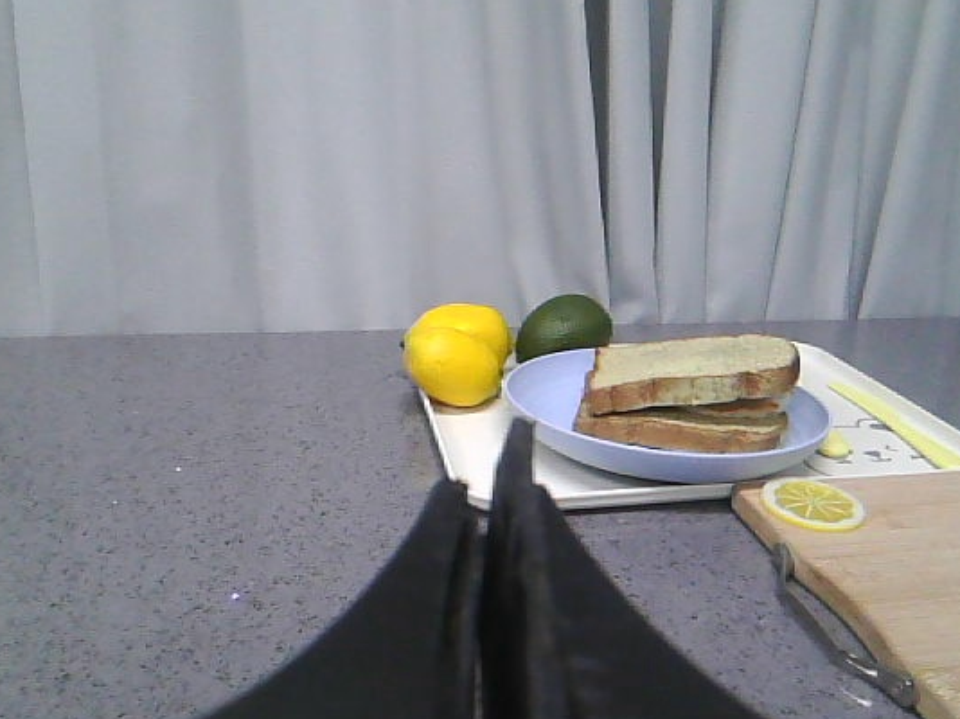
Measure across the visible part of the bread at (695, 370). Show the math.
Real size ≈ 13.9 cm
Endpoints: (586, 381), (799, 360)
Size in the image = √((799 - 586)² + (381 - 360)²) = 214 px
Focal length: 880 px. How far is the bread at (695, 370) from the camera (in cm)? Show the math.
Distance from the camera = focal length · real size / size in the image = 880 · 13.9 / 214 = 57.2 cm
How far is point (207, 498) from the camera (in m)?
0.53
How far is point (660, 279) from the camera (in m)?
0.89
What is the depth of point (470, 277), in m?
0.85
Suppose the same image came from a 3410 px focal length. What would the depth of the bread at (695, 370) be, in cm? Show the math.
Distance from the camera = focal length · real size / size in the image = 3410 · 13.9 / 214 = 221.5 cm
